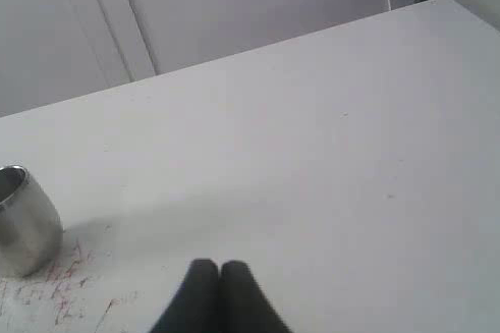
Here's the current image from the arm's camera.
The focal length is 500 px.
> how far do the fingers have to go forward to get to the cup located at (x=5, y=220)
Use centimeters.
25.4
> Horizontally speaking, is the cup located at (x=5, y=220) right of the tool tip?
no
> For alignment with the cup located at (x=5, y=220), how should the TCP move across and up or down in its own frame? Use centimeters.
16.2 to the left, then 10.9 down
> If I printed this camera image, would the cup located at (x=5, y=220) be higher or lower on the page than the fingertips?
higher
